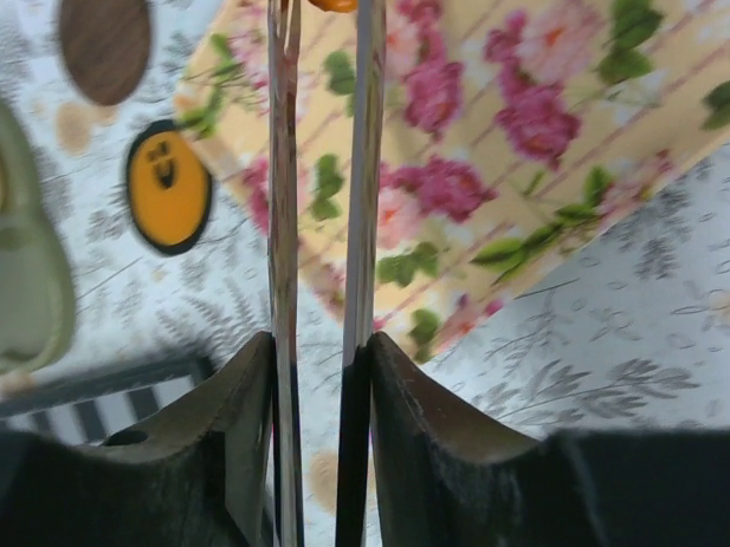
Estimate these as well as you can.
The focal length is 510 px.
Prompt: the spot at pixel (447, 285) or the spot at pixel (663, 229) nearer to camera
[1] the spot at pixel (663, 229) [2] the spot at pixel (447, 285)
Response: 1

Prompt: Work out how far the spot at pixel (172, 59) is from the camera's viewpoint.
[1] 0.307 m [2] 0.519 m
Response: 1

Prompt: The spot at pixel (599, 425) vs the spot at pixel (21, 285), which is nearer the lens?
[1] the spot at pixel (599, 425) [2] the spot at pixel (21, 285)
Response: 1

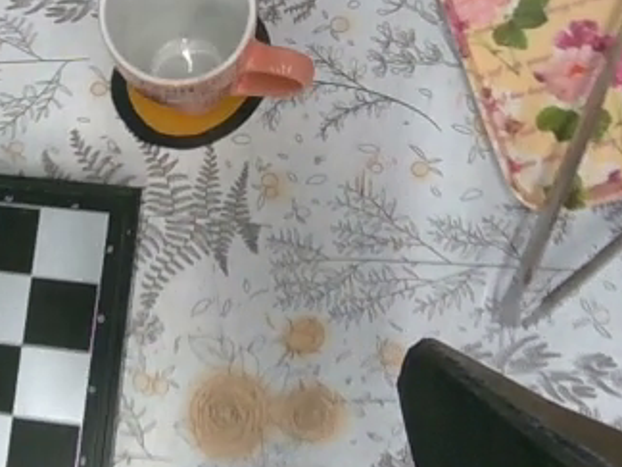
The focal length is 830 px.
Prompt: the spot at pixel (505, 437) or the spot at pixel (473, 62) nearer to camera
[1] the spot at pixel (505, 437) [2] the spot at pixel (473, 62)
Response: 1

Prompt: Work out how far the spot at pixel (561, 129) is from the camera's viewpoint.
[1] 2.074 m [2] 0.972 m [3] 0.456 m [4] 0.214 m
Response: 3

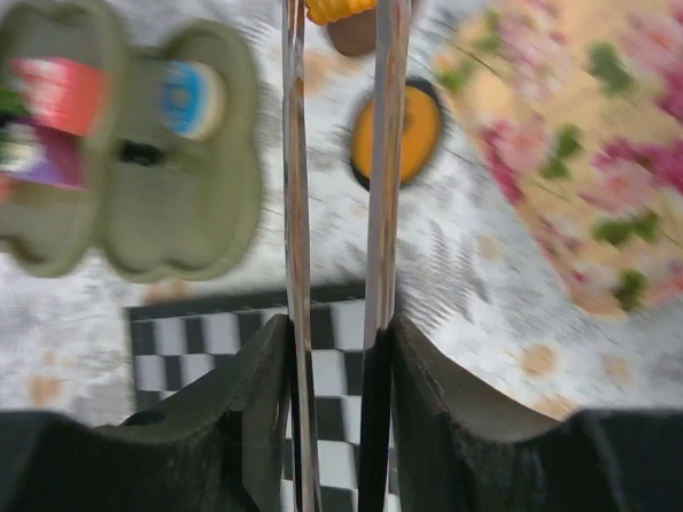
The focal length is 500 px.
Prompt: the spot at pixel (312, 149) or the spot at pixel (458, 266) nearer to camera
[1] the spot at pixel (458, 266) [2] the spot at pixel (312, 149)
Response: 1

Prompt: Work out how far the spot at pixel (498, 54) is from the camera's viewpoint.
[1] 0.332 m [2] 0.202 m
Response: 1

